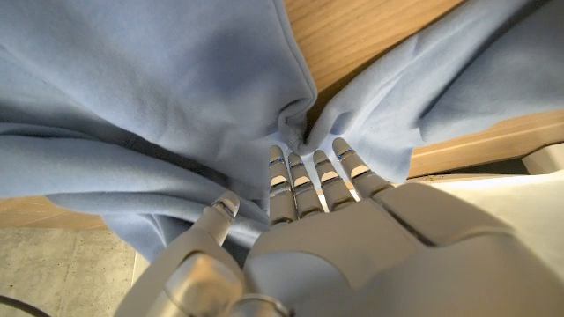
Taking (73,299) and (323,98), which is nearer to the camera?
(323,98)

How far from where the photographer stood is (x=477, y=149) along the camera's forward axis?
34.4cm

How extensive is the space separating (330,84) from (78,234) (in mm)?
1001

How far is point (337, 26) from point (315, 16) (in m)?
0.017

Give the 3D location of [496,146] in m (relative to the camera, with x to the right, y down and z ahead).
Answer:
(0.381, -0.027, 0.341)

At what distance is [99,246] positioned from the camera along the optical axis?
768 mm

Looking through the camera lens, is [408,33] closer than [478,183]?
Yes

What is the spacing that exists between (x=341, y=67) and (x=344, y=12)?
0.040 metres

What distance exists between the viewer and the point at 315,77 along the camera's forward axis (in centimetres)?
16.3

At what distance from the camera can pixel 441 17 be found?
0.128 m

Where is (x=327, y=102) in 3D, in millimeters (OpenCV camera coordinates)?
(47, -53, 184)

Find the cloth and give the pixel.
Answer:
(132, 88)

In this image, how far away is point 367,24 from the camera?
127 mm

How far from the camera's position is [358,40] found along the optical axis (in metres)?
0.136

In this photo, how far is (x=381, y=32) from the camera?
0.132 meters

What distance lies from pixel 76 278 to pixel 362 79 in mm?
1043

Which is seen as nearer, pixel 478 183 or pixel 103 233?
pixel 478 183

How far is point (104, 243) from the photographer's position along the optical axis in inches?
30.90
